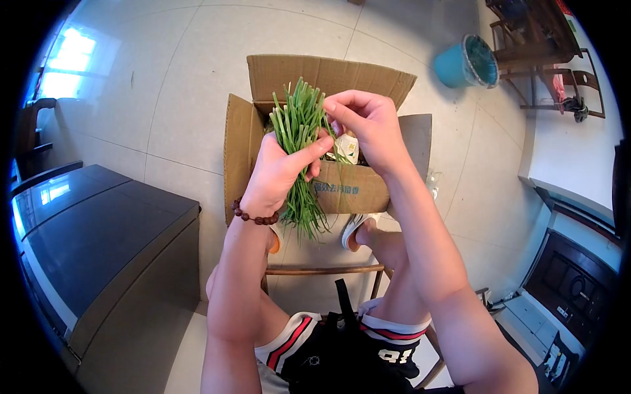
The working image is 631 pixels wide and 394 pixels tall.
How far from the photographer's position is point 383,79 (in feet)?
1.233

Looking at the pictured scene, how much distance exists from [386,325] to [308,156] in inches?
16.38

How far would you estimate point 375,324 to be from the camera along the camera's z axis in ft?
1.325

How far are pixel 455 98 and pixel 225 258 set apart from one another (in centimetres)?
116.3

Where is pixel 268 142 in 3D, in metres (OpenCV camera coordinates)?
(-0.064, -0.063, 0.241)

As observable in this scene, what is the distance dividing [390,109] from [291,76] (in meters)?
0.254

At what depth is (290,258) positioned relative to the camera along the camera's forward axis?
2.974 ft

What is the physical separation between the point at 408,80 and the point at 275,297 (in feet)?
3.525

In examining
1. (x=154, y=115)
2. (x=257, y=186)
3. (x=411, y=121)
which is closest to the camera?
(x=257, y=186)

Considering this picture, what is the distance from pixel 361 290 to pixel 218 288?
96.0cm

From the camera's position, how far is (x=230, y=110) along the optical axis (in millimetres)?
318

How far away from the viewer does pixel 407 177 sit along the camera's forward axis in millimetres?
236

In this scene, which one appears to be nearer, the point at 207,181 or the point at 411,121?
the point at 411,121

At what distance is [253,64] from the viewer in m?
0.332

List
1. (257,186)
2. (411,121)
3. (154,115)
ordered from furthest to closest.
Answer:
(154,115)
(411,121)
(257,186)

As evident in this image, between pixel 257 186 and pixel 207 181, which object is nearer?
pixel 257 186

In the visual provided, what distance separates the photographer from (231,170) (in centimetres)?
36.6

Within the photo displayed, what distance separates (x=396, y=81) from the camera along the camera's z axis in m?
0.379

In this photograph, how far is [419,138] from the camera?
40.6 centimetres

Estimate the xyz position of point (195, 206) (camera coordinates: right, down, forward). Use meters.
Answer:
(-0.521, 0.060, 0.723)

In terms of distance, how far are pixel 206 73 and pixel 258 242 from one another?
2.576ft

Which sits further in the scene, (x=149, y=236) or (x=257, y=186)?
(x=149, y=236)

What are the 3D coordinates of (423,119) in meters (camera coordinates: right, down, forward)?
(0.227, -0.160, 0.384)
